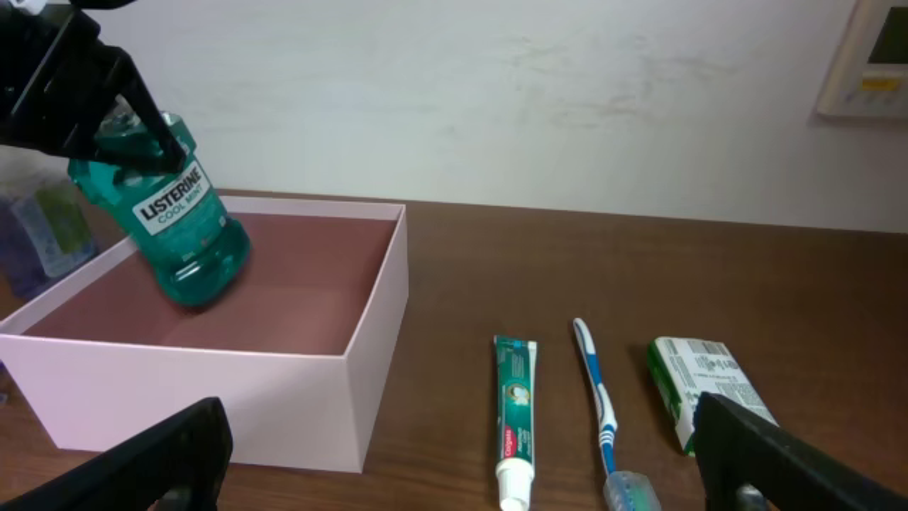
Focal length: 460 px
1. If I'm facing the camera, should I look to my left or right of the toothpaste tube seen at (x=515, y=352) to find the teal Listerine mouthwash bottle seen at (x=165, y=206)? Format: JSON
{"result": "right"}
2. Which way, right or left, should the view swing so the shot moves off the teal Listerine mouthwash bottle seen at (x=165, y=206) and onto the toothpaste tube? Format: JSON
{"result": "right"}
